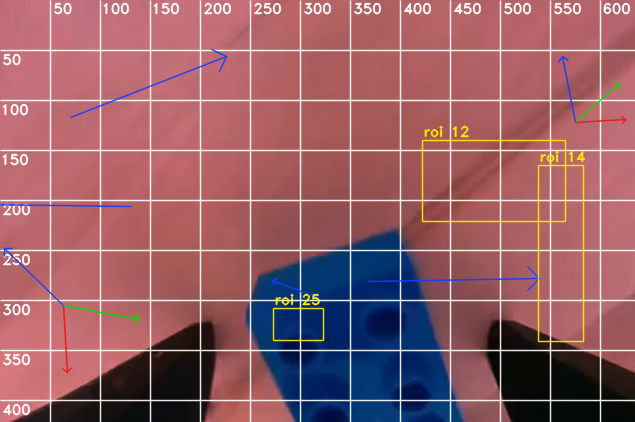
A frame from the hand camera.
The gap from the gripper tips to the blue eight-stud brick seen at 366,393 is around 1.9 centimetres.
